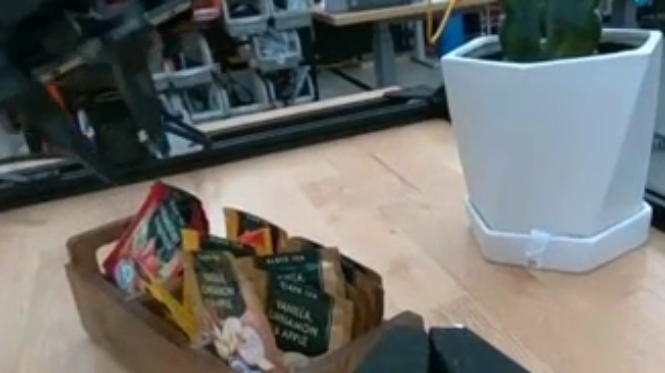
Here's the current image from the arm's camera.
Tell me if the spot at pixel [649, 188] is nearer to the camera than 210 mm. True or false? false
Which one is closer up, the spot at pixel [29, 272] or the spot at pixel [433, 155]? the spot at pixel [29, 272]
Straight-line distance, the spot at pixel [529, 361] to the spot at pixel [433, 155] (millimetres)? 350 mm
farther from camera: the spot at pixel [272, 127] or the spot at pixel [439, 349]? the spot at pixel [272, 127]
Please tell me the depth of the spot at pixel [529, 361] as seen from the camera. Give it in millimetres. 355 mm
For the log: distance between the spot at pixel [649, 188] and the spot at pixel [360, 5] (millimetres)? 1836 mm
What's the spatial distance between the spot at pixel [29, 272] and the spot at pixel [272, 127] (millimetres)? 337 mm
